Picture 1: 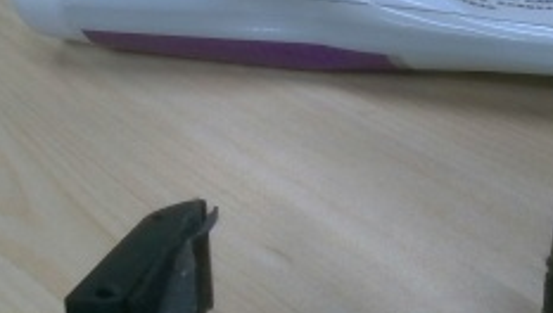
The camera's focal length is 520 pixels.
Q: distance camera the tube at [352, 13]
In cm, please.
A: 14.3 centimetres
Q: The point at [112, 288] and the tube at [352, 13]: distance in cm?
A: 10.4 centimetres
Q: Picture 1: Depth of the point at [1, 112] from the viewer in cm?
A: 18.6 centimetres
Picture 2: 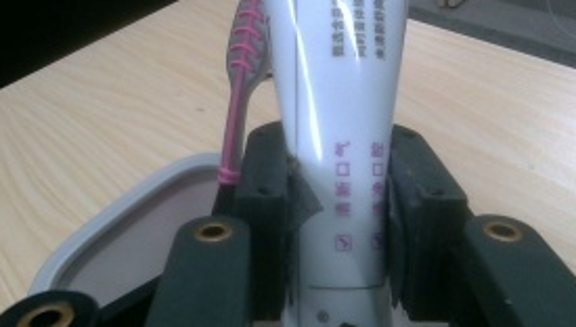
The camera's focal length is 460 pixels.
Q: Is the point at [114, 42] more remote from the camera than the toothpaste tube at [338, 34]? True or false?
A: true
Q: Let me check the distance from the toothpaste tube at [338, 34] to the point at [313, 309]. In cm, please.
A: 5.1 centimetres
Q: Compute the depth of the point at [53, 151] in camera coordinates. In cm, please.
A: 34.1 centimetres
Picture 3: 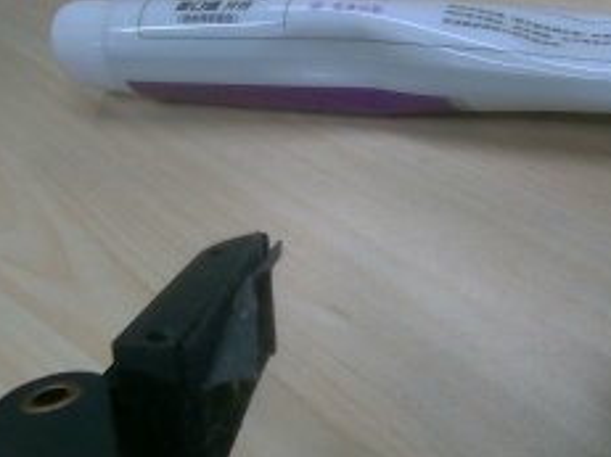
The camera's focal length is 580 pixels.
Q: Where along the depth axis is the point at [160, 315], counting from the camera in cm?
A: 7.5 centimetres
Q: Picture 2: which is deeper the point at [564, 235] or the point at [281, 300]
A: the point at [564, 235]
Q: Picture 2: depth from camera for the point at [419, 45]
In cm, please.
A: 38.0 centimetres
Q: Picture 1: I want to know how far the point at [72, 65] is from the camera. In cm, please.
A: 19.2 centimetres
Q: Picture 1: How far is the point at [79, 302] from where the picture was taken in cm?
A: 6.4 centimetres
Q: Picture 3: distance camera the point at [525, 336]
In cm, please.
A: 12.4 centimetres
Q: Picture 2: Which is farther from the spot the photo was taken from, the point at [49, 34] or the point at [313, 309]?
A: the point at [49, 34]
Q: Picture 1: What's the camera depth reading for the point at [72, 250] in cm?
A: 15.0 centimetres
